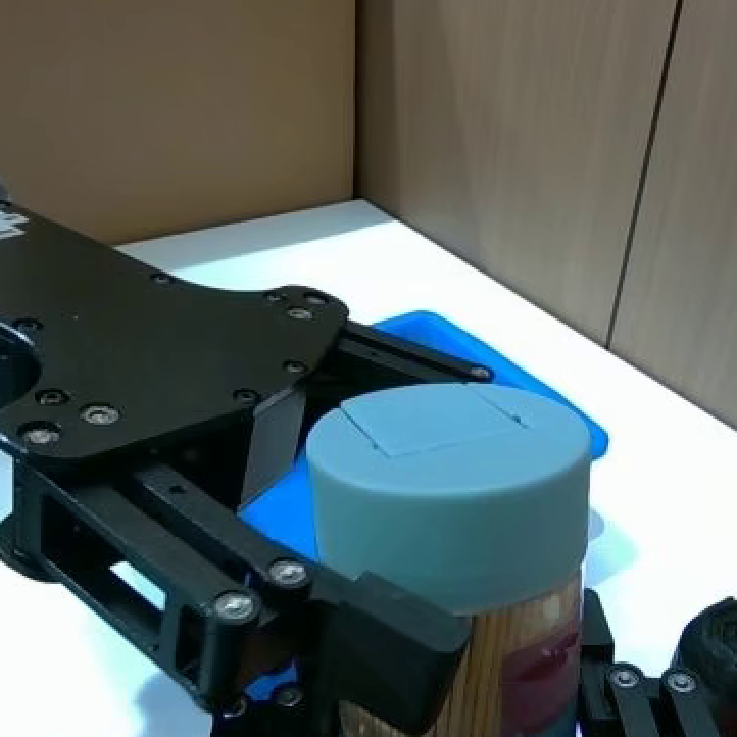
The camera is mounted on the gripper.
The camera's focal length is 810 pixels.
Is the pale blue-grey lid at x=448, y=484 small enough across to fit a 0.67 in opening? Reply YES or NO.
NO
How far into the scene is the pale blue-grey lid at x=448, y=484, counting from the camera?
0.113 m
